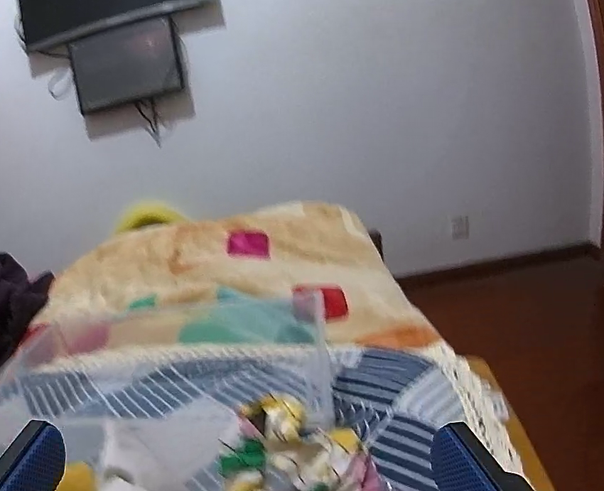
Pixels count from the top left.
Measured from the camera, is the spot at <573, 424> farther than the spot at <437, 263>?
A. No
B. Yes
A.
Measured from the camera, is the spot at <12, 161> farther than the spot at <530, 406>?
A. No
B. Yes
B.
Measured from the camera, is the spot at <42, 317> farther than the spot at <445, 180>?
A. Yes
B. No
B.
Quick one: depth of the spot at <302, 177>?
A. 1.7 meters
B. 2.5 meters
A.
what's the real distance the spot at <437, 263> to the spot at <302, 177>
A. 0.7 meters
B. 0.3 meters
A.
